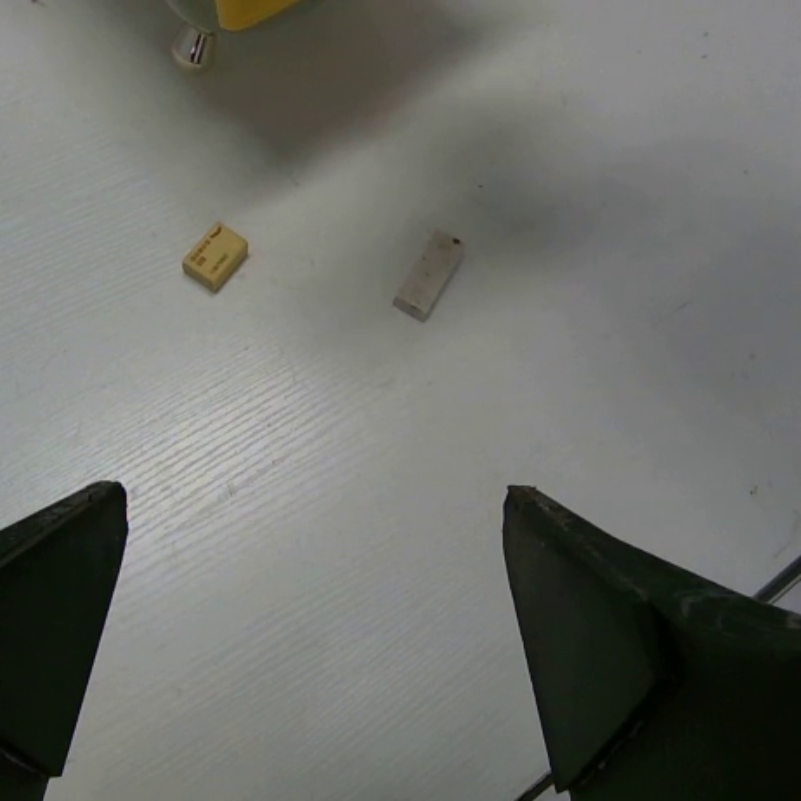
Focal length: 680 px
The estimated width of the tan eraser at (215, 255) is three centimetres.
The distance from the camera to the grey eraser at (429, 274) is thirty-nine centimetres.
Measured from the camera, the tan eraser at (215, 255) is thirty-seven centimetres away.
